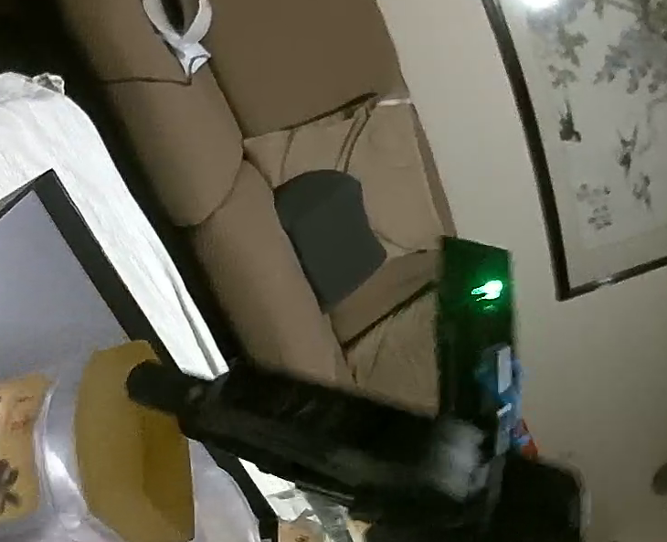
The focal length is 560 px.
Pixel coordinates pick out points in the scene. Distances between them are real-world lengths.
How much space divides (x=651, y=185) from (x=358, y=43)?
130.7 cm

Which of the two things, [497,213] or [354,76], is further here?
[497,213]

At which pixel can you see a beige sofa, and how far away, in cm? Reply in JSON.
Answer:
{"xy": [244, 69], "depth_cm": 144.6}

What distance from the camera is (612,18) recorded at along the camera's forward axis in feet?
5.572

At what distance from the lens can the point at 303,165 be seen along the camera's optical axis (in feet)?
4.888

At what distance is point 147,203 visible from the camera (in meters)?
1.027

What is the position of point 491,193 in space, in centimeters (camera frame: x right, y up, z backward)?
(56.6, 29.2, -197.2)

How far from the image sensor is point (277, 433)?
0.150 meters

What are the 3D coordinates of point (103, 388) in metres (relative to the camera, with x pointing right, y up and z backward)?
(-0.081, -0.040, -0.186)

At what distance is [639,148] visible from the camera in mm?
1926

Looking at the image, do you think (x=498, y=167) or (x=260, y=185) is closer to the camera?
(x=260, y=185)

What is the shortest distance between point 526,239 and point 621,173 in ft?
1.585

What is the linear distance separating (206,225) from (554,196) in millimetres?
1423

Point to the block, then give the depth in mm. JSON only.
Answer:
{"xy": [134, 446], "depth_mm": 184}

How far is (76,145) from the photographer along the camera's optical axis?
1.618 ft

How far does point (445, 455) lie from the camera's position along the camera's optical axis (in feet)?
0.466

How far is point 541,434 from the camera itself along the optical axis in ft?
8.373

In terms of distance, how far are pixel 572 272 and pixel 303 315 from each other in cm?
130.4

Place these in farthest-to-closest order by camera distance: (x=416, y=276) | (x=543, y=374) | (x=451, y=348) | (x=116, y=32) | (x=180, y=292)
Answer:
(x=543, y=374)
(x=416, y=276)
(x=116, y=32)
(x=180, y=292)
(x=451, y=348)
